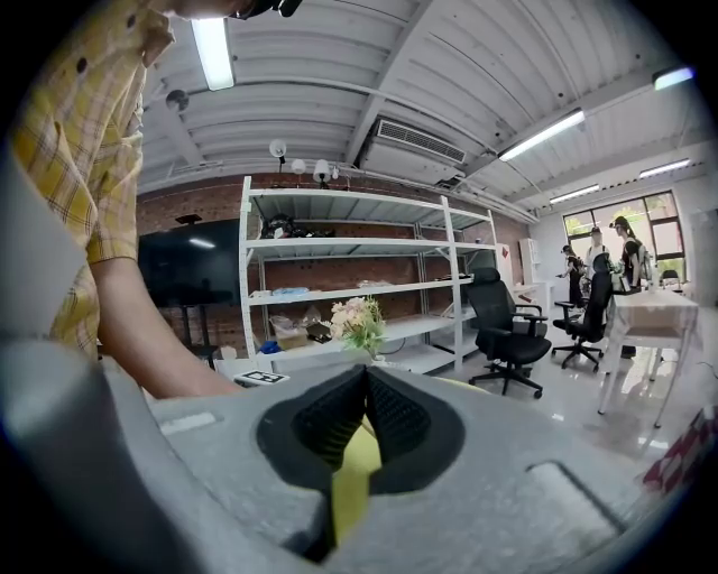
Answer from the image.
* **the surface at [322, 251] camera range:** 1.7 meters
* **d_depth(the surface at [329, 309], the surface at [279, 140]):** 0.8 meters
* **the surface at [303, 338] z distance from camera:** 1.3 meters
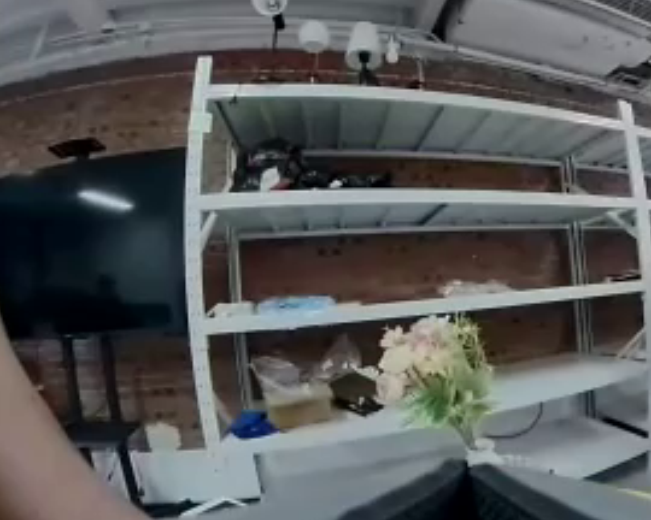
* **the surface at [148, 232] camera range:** 1.7 meters
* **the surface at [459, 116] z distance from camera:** 1.6 meters
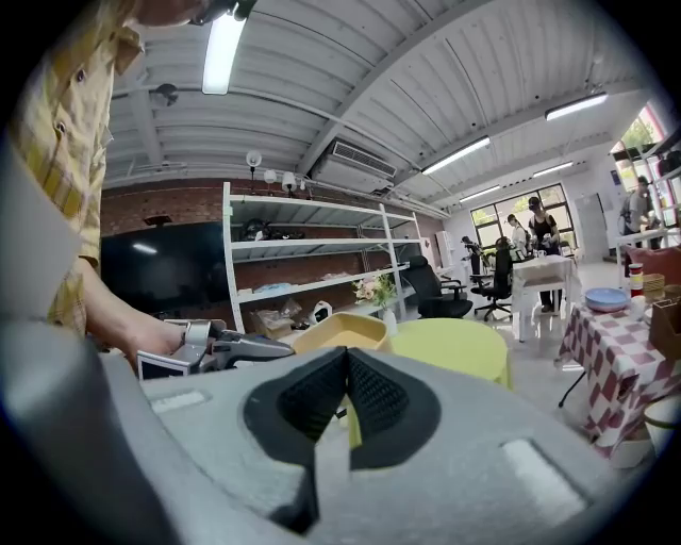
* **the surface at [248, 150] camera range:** 1.8 meters
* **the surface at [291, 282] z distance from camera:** 2.1 meters
